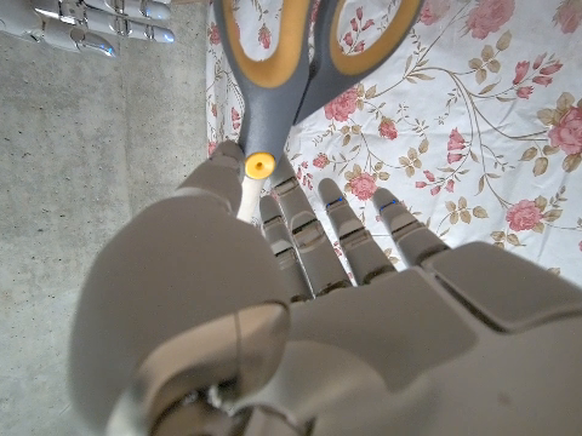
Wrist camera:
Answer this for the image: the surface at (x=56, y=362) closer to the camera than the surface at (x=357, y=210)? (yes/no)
no
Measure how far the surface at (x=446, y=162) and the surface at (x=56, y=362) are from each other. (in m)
1.18 m
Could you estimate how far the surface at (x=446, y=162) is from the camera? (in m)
0.50 m
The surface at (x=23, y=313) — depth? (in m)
0.74 m
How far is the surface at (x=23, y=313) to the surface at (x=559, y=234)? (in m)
1.21 m
